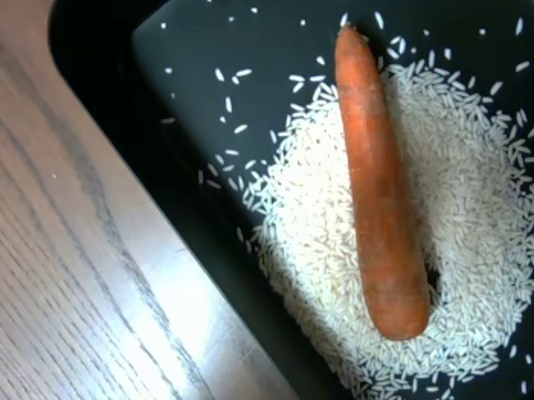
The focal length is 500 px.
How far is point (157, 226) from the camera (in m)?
0.244
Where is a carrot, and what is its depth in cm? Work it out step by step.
Pixel: (389, 254)
Opposite edges: (359, 34), (402, 339)
Span in pixels = √((402 - 359)² + (339 - 34)²) = 308 px
Actual span ≈ 12.9 cm
Depth = focal length × actual span / span in pixels = 500 × 12.9 / 308 = 20.9 cm
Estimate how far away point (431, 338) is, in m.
0.240
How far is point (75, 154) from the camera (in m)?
0.240
